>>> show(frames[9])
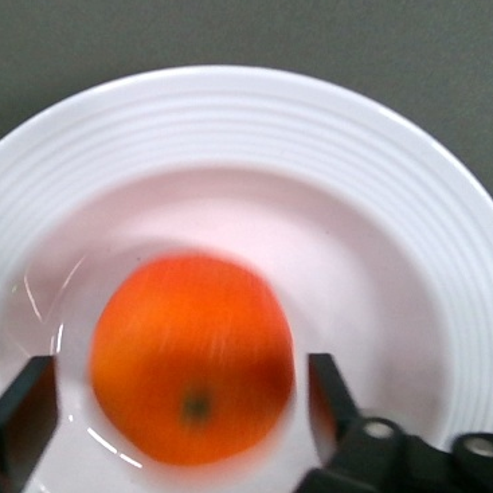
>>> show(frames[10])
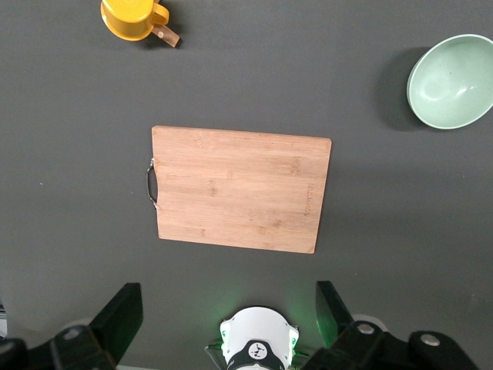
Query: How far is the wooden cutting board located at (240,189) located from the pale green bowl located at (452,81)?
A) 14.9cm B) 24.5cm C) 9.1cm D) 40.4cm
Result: D
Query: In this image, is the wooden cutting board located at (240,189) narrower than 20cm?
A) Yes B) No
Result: B
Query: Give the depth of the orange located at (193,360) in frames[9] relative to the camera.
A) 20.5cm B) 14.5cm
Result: B
